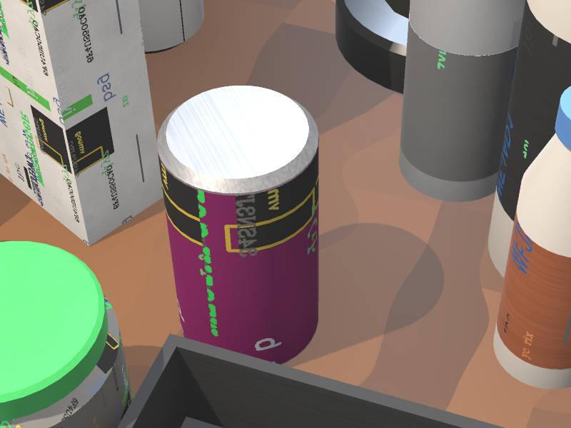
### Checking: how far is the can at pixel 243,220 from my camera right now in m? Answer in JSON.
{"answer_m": 0.446}

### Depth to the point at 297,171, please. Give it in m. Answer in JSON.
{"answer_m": 0.444}

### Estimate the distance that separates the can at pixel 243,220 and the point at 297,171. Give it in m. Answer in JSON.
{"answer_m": 0.029}

